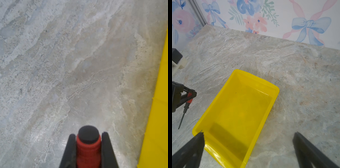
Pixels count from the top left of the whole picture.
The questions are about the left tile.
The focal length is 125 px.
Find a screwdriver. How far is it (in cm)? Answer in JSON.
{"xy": [88, 152], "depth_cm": 7.3}
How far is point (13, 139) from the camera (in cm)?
17.0
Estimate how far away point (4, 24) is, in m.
0.169
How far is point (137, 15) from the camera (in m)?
0.173
